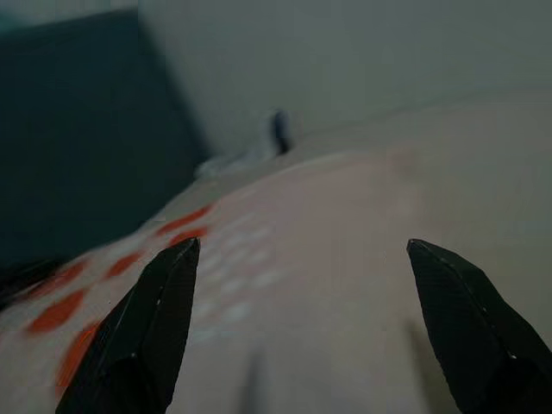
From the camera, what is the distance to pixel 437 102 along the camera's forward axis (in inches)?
34.55

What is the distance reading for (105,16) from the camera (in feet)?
2.884

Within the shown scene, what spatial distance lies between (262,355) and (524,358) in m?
0.124

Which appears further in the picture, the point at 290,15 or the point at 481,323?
the point at 290,15

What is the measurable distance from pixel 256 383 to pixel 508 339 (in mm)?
118

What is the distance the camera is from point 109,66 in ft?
2.876

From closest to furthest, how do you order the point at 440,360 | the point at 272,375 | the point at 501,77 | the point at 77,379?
the point at 77,379 < the point at 440,360 < the point at 272,375 < the point at 501,77

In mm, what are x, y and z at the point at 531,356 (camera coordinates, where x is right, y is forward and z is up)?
(48, 65, -27)

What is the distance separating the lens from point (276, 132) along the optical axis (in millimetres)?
1014

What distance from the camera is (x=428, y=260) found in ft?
0.321

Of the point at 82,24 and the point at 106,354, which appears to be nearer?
the point at 106,354

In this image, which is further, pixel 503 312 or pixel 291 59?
pixel 291 59

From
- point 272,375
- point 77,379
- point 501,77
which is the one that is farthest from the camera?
point 501,77

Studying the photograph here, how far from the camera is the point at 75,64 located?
847 millimetres

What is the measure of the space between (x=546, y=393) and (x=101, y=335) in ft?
0.287

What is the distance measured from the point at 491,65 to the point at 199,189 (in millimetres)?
783

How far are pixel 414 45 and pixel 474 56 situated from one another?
148 millimetres

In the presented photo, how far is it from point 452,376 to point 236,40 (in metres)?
0.979

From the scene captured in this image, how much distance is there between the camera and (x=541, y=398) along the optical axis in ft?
0.214

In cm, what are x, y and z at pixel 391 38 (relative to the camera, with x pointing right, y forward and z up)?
(28.8, 84.0, 41.7)

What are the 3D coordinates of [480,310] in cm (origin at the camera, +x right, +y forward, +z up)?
(4.5, 7.4, -2.2)

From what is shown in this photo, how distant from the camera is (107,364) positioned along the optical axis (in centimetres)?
6.5

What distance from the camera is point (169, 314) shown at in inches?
3.20
